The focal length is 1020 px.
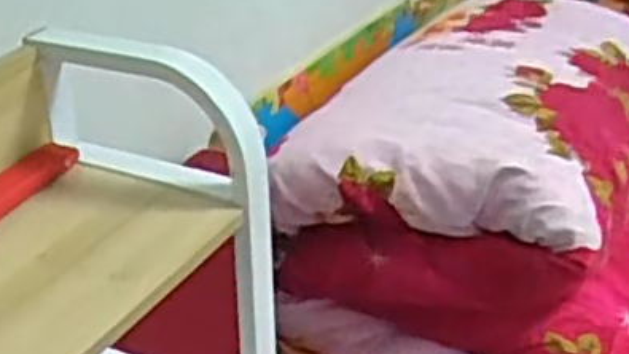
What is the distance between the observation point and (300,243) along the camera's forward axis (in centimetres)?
140.4

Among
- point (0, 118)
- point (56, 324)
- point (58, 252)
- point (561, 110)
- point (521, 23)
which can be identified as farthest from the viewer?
point (521, 23)

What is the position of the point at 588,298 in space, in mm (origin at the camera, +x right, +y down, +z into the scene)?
(349, 156, 1360)

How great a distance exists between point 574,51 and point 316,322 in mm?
542

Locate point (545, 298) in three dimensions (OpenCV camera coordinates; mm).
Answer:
(288, 153, 1325)

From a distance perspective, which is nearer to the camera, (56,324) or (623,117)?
(56,324)

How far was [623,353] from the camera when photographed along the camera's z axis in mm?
1431

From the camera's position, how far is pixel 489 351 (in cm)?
141.3

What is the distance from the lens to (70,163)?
2.698 ft

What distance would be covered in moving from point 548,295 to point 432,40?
1.550ft

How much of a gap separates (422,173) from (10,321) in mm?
730

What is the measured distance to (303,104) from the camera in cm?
163.7

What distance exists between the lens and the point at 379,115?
1376 millimetres

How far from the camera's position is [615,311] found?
1.393m

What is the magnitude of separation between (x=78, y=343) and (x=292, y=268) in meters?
0.823

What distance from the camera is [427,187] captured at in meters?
1.271

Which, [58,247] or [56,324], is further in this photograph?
[58,247]

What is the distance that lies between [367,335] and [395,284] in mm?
138

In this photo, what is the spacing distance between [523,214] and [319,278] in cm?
32.7

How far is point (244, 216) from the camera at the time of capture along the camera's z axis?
0.756 m

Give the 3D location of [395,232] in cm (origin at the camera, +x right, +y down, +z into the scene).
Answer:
(10.2, 7.0, 132.4)

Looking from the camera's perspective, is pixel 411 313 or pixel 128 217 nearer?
pixel 128 217

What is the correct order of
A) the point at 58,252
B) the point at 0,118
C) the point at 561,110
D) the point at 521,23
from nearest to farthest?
1. the point at 58,252
2. the point at 0,118
3. the point at 561,110
4. the point at 521,23
